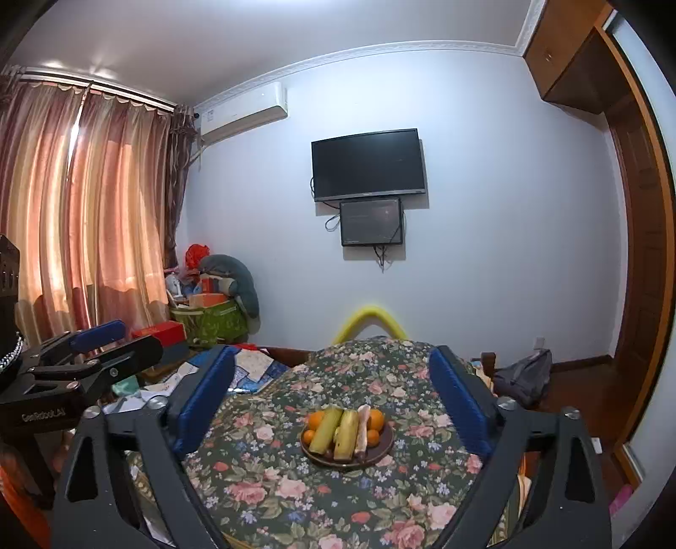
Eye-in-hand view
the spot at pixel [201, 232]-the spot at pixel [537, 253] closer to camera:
the spot at pixel [537, 253]
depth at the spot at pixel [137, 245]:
5.2 ft
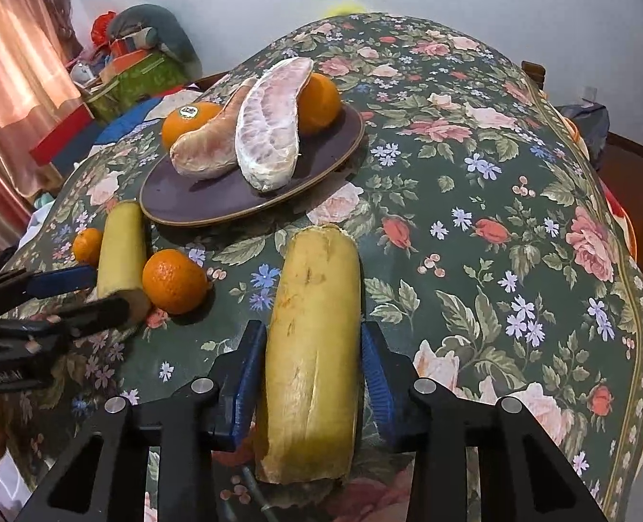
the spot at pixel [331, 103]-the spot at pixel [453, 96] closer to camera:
the spot at pixel [331, 103]
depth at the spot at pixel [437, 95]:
0.9 ft
